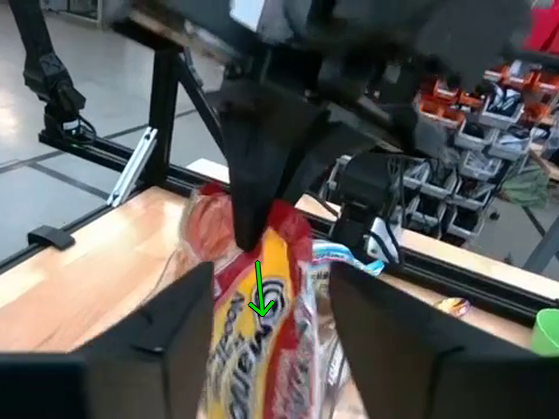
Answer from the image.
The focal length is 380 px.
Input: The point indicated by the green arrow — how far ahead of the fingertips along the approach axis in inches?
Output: 0.7 in.
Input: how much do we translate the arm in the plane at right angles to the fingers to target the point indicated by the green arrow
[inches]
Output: 0.0 in to the left, 1.0 in down.
